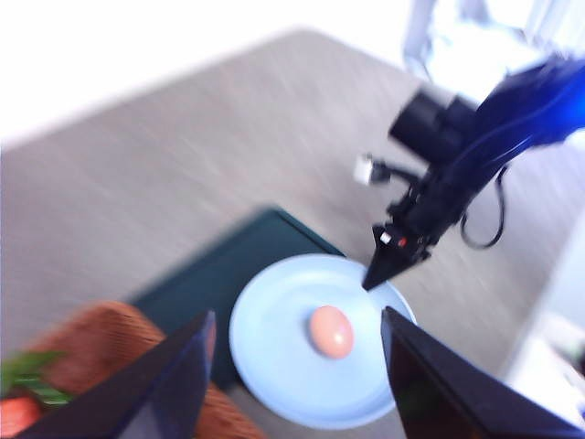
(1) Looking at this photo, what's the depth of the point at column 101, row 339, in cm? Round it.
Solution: Approximately 44 centimetres
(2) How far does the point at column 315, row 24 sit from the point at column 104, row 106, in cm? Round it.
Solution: Approximately 63 centimetres
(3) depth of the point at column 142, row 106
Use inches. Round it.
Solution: Approximately 31 inches
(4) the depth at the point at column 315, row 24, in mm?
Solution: Approximately 1149 millimetres
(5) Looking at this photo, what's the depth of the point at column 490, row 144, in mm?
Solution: Approximately 386 millimetres
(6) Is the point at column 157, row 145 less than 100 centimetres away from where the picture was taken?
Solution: Yes
